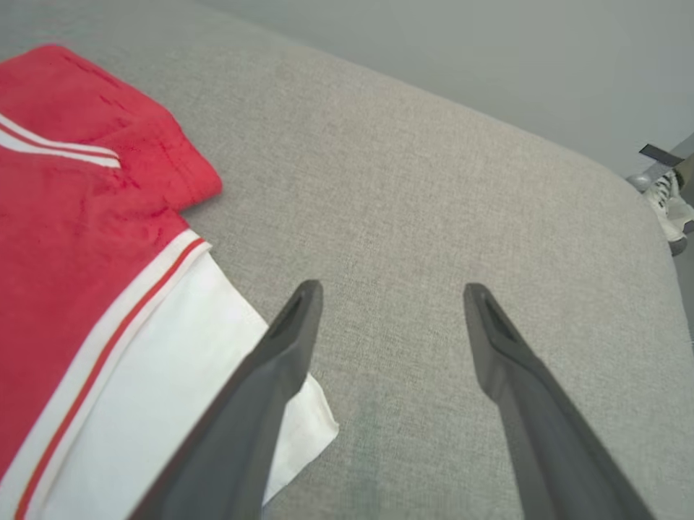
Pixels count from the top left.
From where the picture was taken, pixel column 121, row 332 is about 18 cm away.
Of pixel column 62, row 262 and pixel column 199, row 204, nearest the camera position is pixel column 62, row 262.
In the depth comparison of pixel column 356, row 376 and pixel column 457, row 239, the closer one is pixel column 356, row 376.
